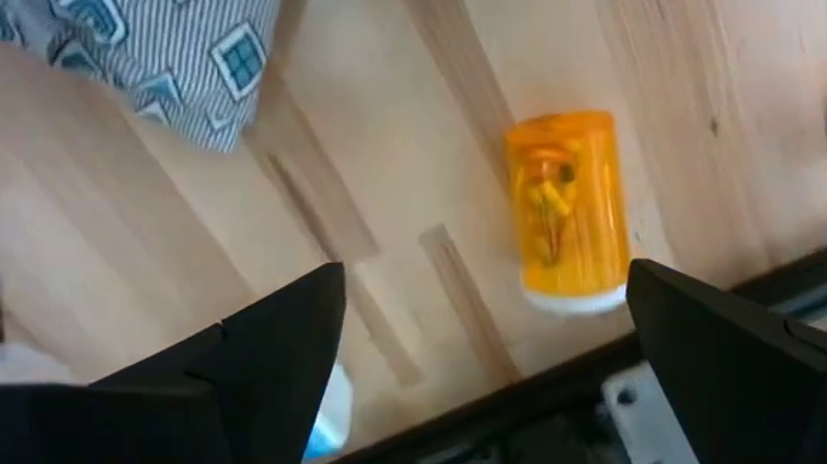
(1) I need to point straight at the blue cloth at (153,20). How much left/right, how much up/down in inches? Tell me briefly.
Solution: Adjust 4 inches to the left and 2 inches up.
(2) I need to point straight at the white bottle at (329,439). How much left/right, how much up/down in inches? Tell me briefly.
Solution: Adjust 2 inches to the left and 4 inches down.
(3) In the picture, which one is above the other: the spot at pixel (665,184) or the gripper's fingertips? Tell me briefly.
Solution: The spot at pixel (665,184) appears above the gripper's fingertips in the picture.
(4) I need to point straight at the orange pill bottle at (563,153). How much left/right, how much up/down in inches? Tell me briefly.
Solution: Adjust 1 inch to the right and 1 inch up.
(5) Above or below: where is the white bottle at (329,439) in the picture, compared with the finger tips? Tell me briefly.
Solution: In the picture, the white bottle at (329,439) is below the finger tips.
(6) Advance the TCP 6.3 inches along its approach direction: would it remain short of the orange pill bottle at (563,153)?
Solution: no
